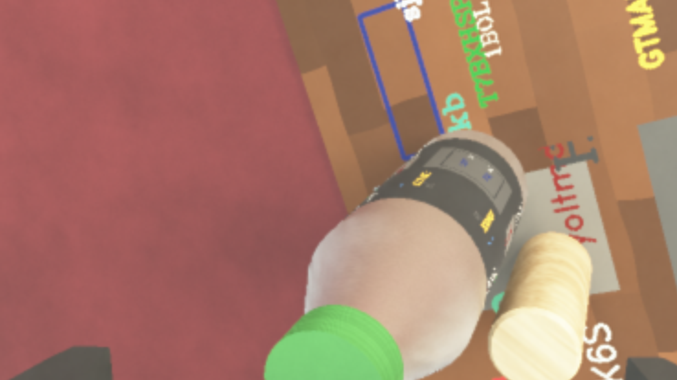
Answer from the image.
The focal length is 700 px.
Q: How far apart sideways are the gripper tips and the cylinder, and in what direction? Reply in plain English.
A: About 5.5 cm to the right.
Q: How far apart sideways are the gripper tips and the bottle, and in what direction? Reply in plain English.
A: About 0.7 cm to the right.
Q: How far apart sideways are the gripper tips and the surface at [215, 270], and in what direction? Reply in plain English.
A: About 8.1 cm to the left.
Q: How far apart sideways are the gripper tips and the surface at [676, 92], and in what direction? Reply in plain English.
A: About 11.3 cm to the right.
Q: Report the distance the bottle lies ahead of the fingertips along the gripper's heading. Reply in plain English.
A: 2.8 cm or so.
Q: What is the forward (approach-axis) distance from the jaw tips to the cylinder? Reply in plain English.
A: Around 7.3 cm to go.
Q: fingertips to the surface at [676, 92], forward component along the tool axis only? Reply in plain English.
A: Close to 12.7 cm.
